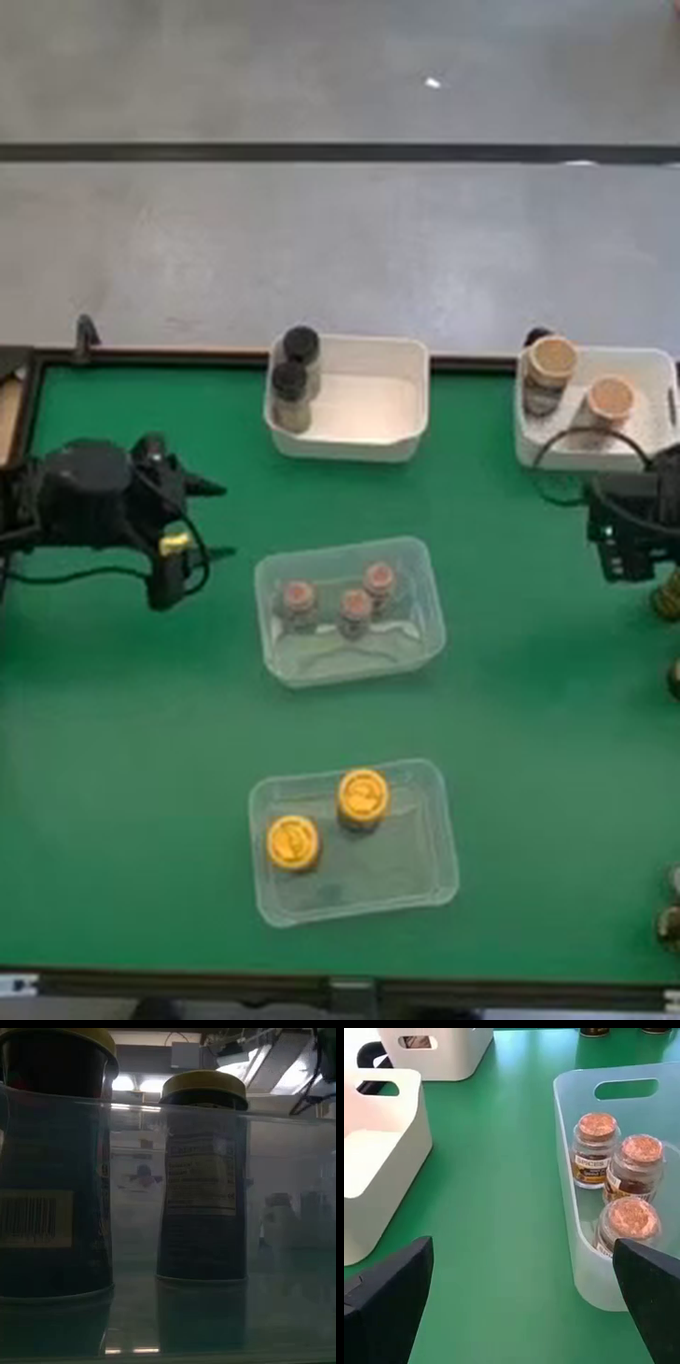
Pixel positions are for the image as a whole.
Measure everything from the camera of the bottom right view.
**Check whether the white bin at pixel [346, 1176] lies right of the TCP.**
Nope

**Is the white bin at pixel [346, 1176] beyond where the jaws end up after a 95 mm advance along their pointing direction?**
Yep

